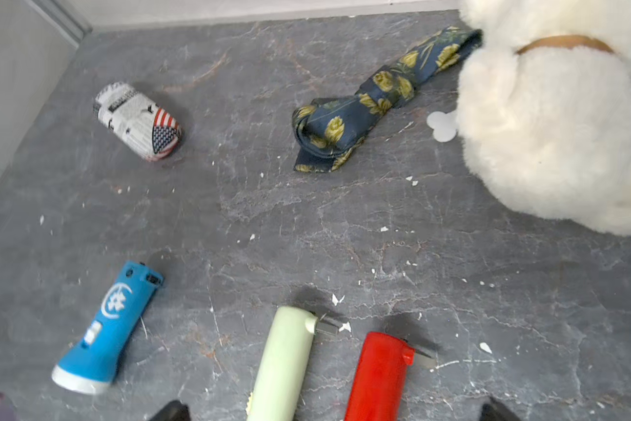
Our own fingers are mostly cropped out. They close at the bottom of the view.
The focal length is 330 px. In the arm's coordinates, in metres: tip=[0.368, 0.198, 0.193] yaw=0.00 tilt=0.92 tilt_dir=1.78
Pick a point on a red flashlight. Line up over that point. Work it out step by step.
Red flashlight: pixel (370, 407)
Where the gripper would land: (397, 401)
Offset right in the image ≈ -0.018 m
Offset up in the image ≈ -0.004 m
Image right, in the arm's axes = (cos(yaw), sin(yaw)) = (cos(0.00), sin(0.00)) = (1.000, 0.000)
Image up, in the arm's axes = (-sin(yaw), cos(yaw)) = (0.000, 1.000)
Move = offset right * image right + offset up * image up = -0.018 * (1.000, 0.000) + (-0.004) * (0.000, 1.000) = (-0.018, -0.004) m
Target = tip + move = (0.368, 0.198) + (-0.018, -0.004) = (0.350, 0.194) m
Distance to move = sqrt((-0.018)^2 + (-0.004)^2) = 0.018 m
Lined up already (within 0.02 m)? 0.018 < 0.02, so yes
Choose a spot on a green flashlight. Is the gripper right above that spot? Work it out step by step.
Green flashlight: pixel (278, 381)
Where the gripper would land: (397, 401)
Offset right in the image ≈ -0.089 m
Offset up in the image ≈ 0.011 m
Image right, in the arm's axes = (cos(yaw), sin(yaw)) = (cos(0.00), sin(0.00)) = (1.000, 0.000)
Image up, in the arm's axes = (-sin(yaw), cos(yaw)) = (0.000, 1.000)
Move = offset right * image right + offset up * image up = -0.089 * (1.000, 0.000) + 0.011 * (0.000, 1.000) = (-0.089, 0.011) m
Target = tip + move = (0.368, 0.198) + (-0.089, 0.011) = (0.279, 0.209) m
Distance to move = sqrt((-0.089)^2 + 0.011^2) = 0.090 m
Lined up (within 0.02 m)? 0.090 >= 0.02, so no
